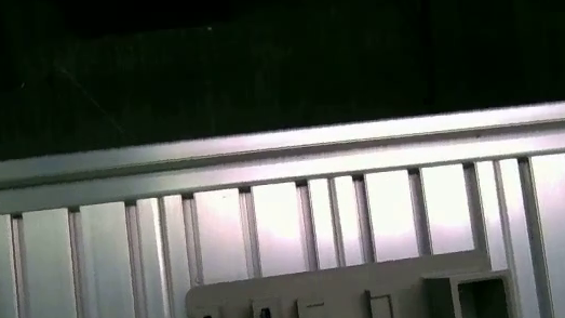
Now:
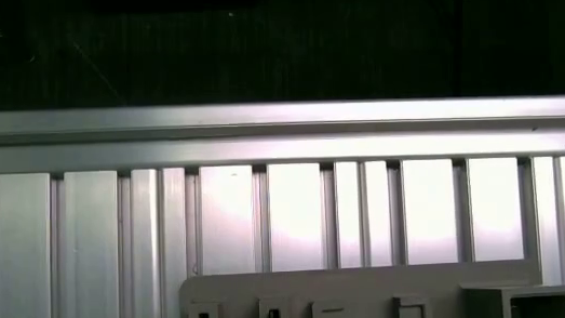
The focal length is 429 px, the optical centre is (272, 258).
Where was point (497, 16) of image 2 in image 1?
[464, 11]
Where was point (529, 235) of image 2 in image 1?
[479, 227]
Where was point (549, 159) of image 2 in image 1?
[489, 163]
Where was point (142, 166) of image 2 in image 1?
[144, 195]
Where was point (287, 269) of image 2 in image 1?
[275, 274]
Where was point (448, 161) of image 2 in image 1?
[405, 171]
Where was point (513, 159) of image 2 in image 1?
[459, 165]
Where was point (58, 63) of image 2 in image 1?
[47, 88]
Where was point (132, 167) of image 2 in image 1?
[136, 197]
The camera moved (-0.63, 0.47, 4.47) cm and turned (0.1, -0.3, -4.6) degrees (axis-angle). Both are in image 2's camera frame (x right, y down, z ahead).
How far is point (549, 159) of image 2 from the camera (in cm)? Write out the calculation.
Match in image 1: (489, 163)
Lens distortion: small
Without the rotation = (489, 163) rotated by (-0.1, 0.3, 4.6) degrees = (499, 181)
Shift in x = 499 - 549 = -50 px
Pixels from centre = 499 - 272 = 227 px
Depth = (focal length × move right - pixels from centre × move ahead) / shift = (429 × (-0.63) - 227 × 4.47) / (-50) = (-270.27 - 1014.69) / (-50) = -1284.96 / (-50) = 25.7 cm
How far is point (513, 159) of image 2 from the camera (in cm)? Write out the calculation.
Match in image 1: (459, 165)
Lens distortion: small
Without the rotation = (459, 165) rotated by (-0.1, 0.3, 4.6) degrees = (468, 181)
Shift in x = 468 - 513 = -45 px
Pixels from centre = 468 - 272 = 196 px
Depth = (focal length × move right - pixels from centre × move ahead) / shift = (429 × (-0.63) - 196 × 4.47) / (-45) = (-270.27 - 876.12) / (-45) = -1146.39 / (-45) = 25.5 cm
